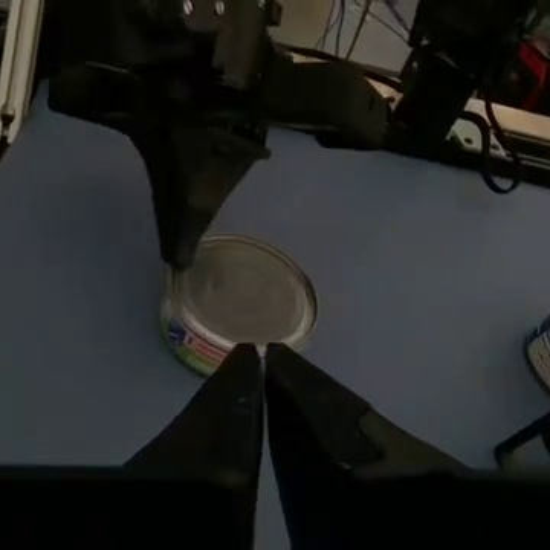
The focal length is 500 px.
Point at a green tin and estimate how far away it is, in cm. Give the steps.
Pixel: (239, 298)
Opposite edges: (161, 322), (305, 274)
Size in pixels = √((305 - 161)² + (322 - 274)²) = 152 px
Real size ≈ 8.8 cm
Depth = focal length · real size / size in pixels = 500 · 8.8 / 152 = 28.9 cm
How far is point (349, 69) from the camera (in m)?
0.21
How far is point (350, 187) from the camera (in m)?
0.42
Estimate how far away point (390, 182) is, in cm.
44.2
